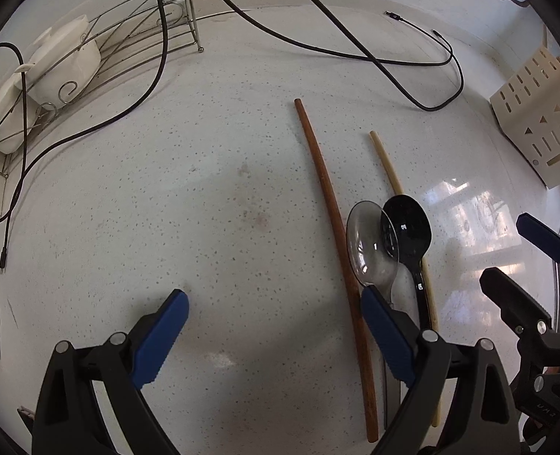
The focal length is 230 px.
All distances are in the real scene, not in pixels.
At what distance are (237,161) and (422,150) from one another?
14.4 centimetres

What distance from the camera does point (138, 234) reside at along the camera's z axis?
0.121 meters

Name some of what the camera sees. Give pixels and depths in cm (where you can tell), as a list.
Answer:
- black spoon [408,230]: 11.9 cm
- wire rack [106,45]
- speckled white tabletop [168,204]: 12.7 cm
- pale chopstick [394,182]: 13.8 cm
- brown chopstick [335,226]: 12.9 cm
- clear spoon [370,245]

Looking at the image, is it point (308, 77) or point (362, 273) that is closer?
point (362, 273)

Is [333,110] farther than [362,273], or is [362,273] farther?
[333,110]

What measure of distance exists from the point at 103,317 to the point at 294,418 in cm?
13.7

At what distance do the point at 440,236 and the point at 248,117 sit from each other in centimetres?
16.1

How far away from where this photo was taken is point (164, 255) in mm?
120

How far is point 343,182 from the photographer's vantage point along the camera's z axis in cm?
13.7

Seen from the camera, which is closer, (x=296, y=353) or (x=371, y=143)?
(x=296, y=353)

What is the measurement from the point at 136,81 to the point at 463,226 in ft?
1.038

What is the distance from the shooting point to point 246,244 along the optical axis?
12.5 cm

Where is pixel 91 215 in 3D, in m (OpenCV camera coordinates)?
(-0.134, -0.009, 0.121)

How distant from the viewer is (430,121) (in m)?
0.161

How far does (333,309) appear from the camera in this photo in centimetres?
12.0

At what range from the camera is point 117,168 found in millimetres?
130

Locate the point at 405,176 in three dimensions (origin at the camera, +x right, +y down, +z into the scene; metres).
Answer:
(0.090, -0.037, 0.143)

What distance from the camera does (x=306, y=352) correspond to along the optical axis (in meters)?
0.113
